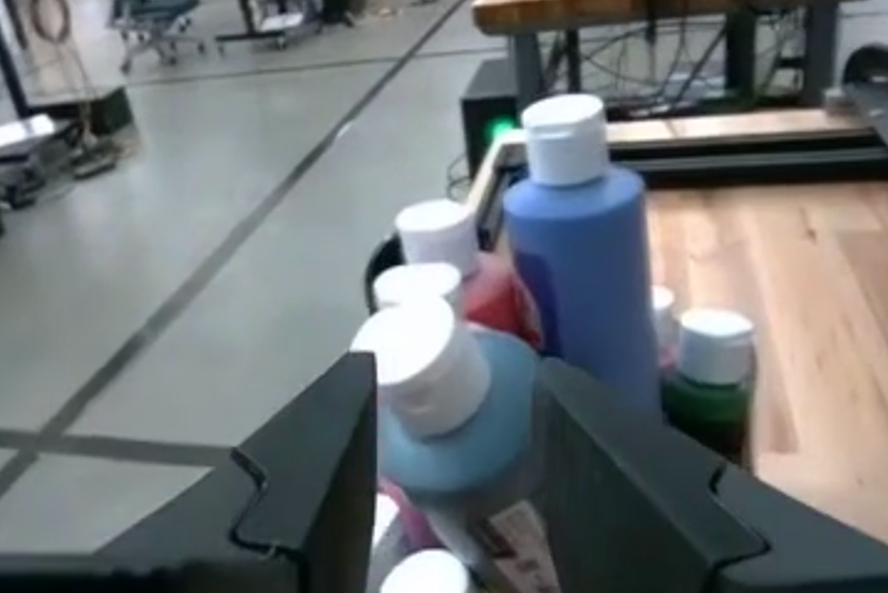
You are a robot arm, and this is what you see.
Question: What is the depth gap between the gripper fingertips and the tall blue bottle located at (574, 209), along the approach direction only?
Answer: 6.4 inches.

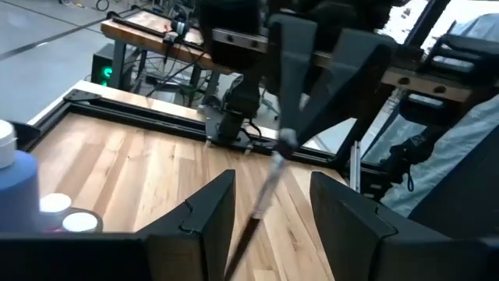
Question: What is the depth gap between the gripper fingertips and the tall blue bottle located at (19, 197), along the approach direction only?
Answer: 2.1 inches.

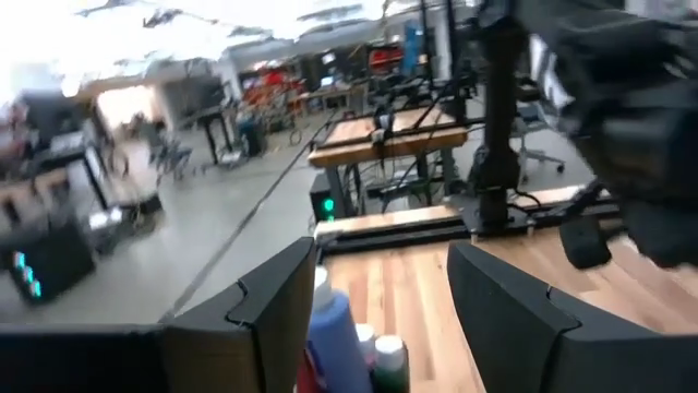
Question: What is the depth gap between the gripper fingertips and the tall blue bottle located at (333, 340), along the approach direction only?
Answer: 5.6 inches.

